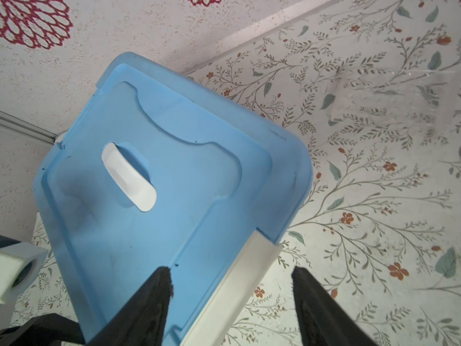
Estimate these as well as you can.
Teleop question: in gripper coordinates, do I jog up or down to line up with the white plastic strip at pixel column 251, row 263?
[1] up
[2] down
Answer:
[2]
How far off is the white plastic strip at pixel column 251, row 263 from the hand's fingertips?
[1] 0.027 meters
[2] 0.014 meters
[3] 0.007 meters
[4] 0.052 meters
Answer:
[4]
